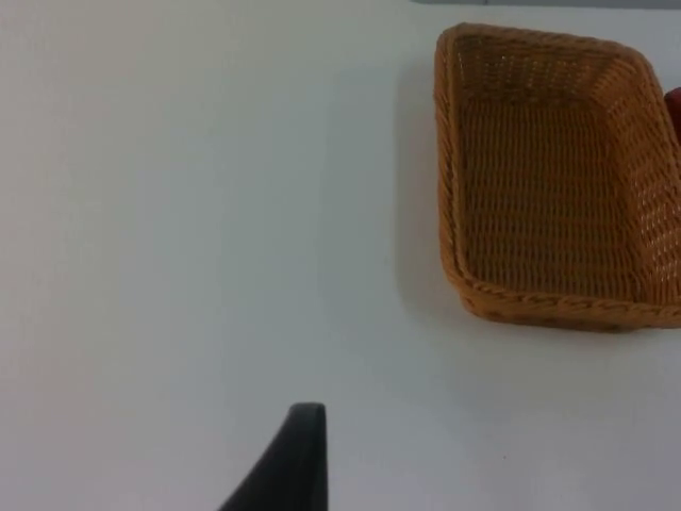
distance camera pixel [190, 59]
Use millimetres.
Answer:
622 millimetres
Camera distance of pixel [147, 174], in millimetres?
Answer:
536 millimetres
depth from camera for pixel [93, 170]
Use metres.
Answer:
0.531 metres
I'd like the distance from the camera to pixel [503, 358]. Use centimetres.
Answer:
47.5 centimetres
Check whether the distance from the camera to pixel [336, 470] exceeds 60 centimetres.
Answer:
no
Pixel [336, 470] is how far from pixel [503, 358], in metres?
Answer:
0.148 metres
